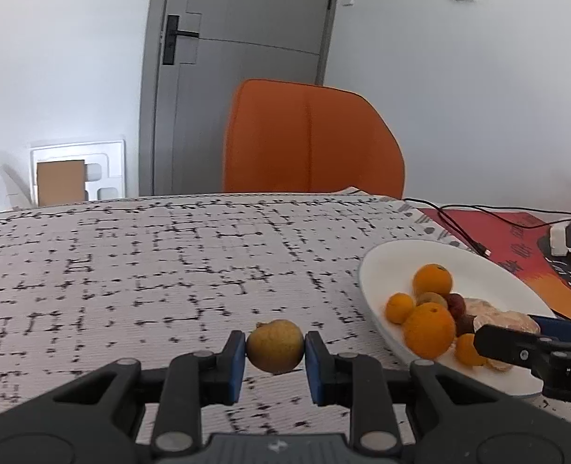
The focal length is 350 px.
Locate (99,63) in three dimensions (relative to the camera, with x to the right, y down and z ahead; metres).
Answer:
(-0.797, -0.750, 1.236)

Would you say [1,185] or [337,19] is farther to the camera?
[337,19]

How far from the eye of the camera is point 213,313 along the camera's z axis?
0.252 meters

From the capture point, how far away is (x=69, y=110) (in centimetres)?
126.9

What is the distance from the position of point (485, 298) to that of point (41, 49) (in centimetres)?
170.8

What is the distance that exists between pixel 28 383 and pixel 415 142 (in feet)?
4.087

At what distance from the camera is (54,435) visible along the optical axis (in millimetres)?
49

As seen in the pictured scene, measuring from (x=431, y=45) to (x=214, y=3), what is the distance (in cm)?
93.9

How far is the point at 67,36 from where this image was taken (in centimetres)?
111.0

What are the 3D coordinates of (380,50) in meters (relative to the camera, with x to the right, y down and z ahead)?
(0.391, -0.750, 1.259)

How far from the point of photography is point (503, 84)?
0.786 metres

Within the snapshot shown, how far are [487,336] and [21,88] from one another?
1.734 m

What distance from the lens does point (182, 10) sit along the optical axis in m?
1.261

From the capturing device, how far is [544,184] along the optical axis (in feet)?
2.346

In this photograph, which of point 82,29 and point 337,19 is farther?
point 337,19

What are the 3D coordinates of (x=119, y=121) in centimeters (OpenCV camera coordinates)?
(-74.3, -51.2, 139.6)

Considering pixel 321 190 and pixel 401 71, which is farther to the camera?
pixel 401 71

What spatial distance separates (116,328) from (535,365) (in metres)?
0.255

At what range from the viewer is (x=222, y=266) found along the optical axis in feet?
1.022

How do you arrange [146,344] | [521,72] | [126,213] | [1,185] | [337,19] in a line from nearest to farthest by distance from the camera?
[146,344], [126,213], [521,72], [1,185], [337,19]

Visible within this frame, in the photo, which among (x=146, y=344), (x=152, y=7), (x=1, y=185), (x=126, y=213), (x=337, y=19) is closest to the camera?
(x=146, y=344)

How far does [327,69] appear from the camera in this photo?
5.336 feet

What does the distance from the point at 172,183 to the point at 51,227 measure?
4.394ft
